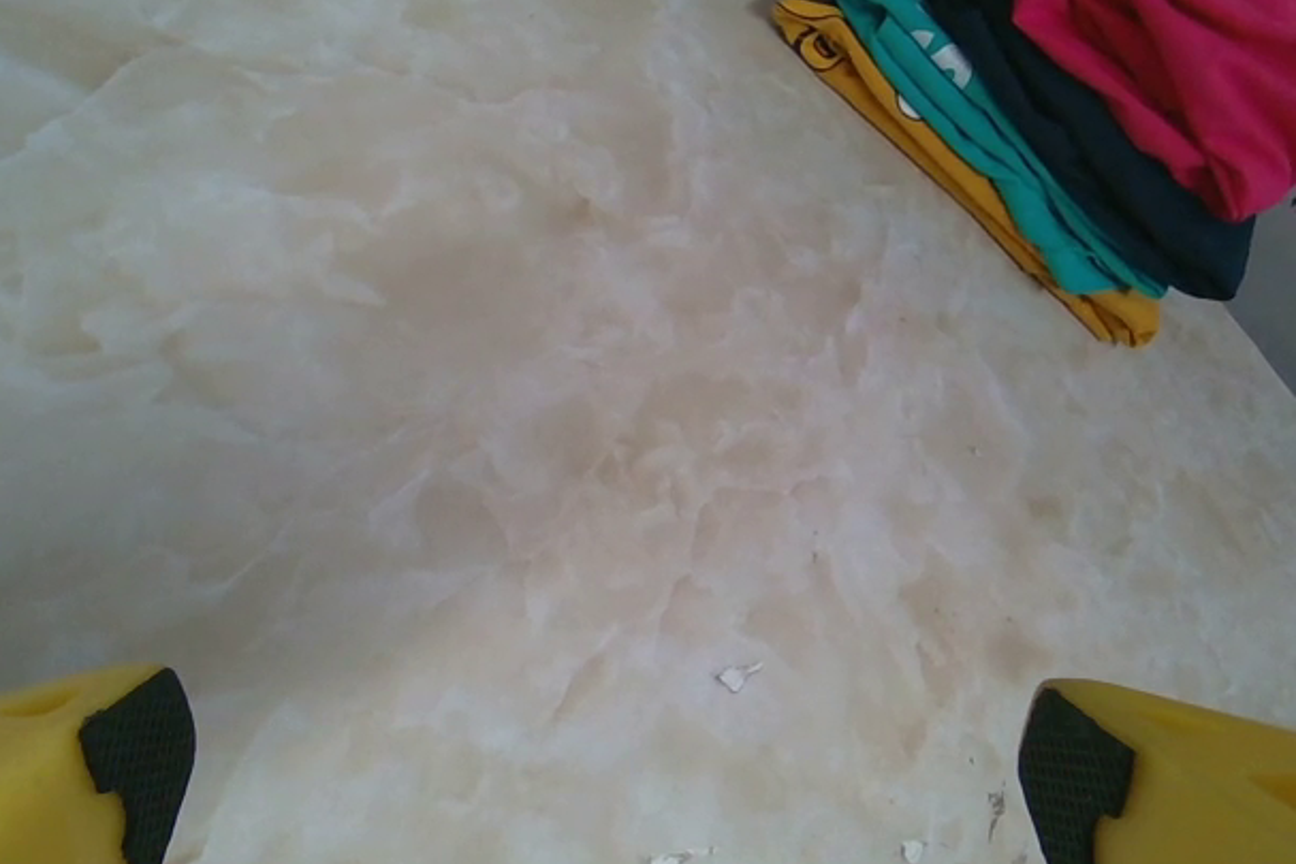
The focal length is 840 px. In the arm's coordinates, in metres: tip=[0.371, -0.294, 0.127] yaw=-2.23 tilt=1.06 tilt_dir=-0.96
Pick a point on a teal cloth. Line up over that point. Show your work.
Teal cloth: at (904, 39)
Spot straight below the gripper: (360, 796)
Offset right in the picture ≈ 0.172 m
Offset up in the picture ≈ 0.299 m
Picture right, in the arm's axes = (cos(yaw), sin(yaw)) = (cos(-2.23), sin(-2.23)) = (-0.612, -0.790)
Picture up, in the arm's axes = (-sin(yaw), cos(yaw)) = (0.790, -0.612)
Move = offset right × picture right + offset up × picture up = 0.172 × (-0.612, -0.790) + 0.299 × (0.790, -0.612) = (0.131, -0.319) m
New position = tip + move = (0.371, -0.294) + (0.131, -0.319) = (0.502, -0.613) m
Distance to move = √(0.131² + (-0.319)²) = 0.345 m
Lined up to begin with (within 0.02 m)? 0.345 ≥ 0.02, so no
